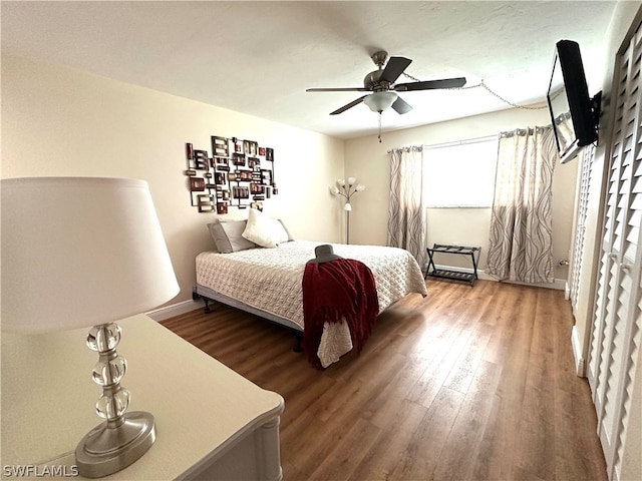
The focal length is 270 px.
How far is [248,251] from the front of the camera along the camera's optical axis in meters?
3.12

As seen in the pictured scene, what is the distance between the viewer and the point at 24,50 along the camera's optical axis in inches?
78.7

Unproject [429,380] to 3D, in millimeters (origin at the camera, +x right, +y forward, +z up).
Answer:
(736, 1827, -947)

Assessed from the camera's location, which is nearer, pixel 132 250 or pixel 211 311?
pixel 132 250

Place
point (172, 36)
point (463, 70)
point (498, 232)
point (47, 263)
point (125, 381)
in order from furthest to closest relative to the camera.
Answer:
point (498, 232) > point (463, 70) > point (172, 36) > point (125, 381) > point (47, 263)

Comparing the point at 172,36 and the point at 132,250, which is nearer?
the point at 132,250

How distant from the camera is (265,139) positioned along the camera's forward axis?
385 centimetres

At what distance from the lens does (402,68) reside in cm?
184

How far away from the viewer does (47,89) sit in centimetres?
219

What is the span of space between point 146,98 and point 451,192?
13.7 feet

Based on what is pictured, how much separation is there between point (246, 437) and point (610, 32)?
3.06 meters

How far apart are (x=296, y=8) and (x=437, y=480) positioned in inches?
104

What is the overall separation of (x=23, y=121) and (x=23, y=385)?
2417 mm

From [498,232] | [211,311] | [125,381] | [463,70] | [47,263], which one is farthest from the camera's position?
[498,232]

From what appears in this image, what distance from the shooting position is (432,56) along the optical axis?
2.29 m

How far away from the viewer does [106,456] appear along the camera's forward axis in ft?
1.73

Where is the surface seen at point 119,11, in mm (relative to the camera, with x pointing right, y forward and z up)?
(-1214, 1631, 1384)

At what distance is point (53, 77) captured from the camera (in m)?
2.21

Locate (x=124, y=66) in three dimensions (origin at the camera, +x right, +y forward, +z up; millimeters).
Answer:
(-1662, 2289, 1475)

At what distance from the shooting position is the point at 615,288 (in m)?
1.22

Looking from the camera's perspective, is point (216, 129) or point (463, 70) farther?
point (216, 129)

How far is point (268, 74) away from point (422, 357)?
2.79 meters

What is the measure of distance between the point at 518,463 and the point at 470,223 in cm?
341
